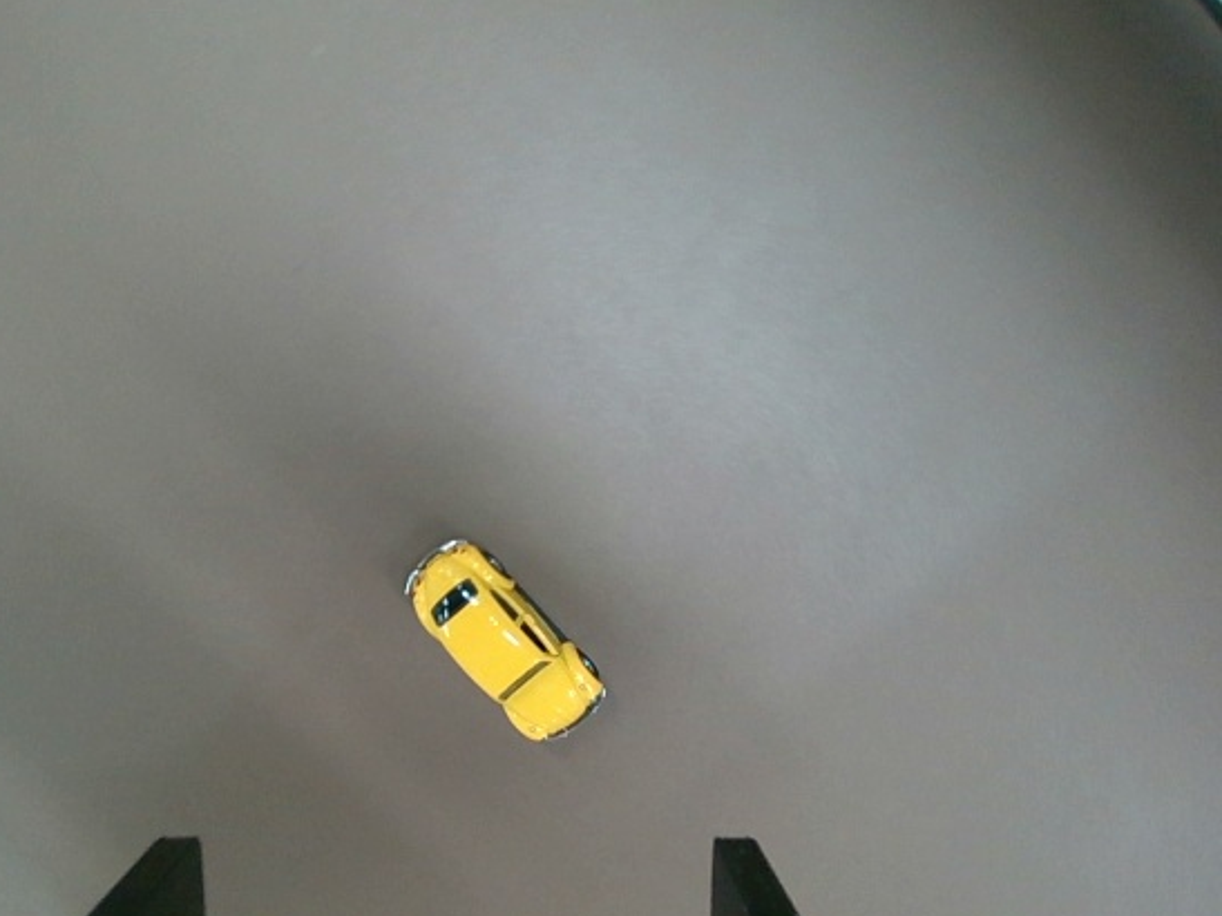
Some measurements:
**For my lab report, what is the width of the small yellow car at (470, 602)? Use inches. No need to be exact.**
2 in

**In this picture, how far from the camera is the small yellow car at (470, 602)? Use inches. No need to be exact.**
16 in

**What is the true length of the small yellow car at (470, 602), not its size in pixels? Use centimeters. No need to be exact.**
11 cm

